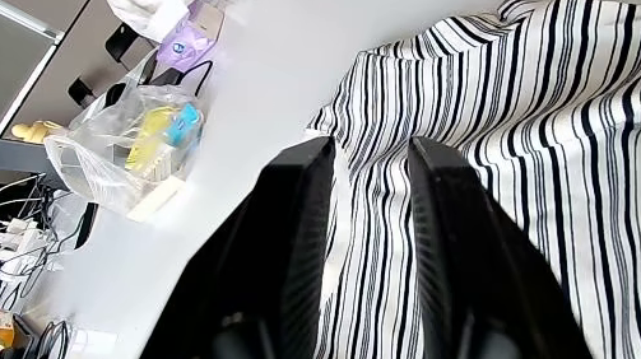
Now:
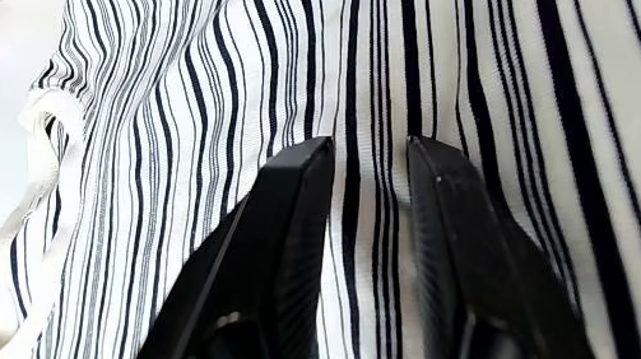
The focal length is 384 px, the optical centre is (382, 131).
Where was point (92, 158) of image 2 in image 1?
hidden
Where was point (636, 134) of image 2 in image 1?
out of view
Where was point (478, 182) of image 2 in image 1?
on the gripper
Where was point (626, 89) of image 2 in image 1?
out of view
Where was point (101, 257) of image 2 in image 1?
hidden
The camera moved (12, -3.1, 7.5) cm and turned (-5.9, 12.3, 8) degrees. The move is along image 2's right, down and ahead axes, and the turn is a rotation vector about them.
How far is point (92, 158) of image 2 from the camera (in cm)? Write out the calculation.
In image 1: hidden, so can't triangulate
Estimated depth ≈ 19.3 cm
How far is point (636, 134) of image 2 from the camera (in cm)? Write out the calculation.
In image 1: out of view, so can't triangulate
Estimated depth ≈ 7.1 cm
